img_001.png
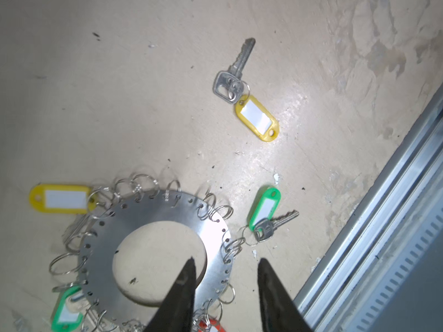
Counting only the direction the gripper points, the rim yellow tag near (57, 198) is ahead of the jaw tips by 2.4 inches.
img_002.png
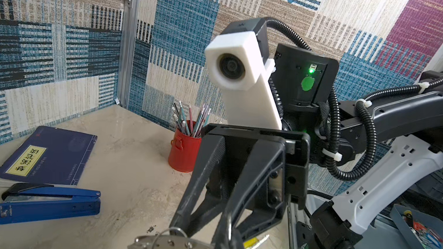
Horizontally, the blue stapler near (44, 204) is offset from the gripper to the left.
